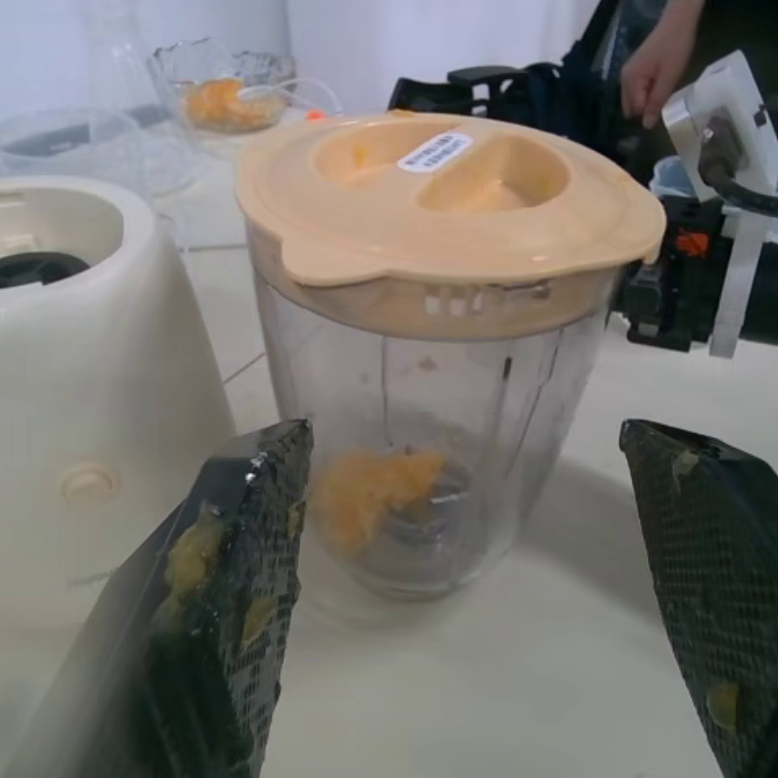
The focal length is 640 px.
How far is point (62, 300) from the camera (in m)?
0.198
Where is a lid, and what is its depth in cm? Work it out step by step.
Location: (431, 198)
Edges: (239, 201), (650, 194)
Apparent span = √((650 - 239)² + (201 - 194)²) = 411 px
Actual span ≈ 12.3 cm
Distance from the camera = focal length · actual span / apparent span = 640 · 12.3 / 411 = 19.2 cm
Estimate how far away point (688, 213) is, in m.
0.250
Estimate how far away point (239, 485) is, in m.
0.072
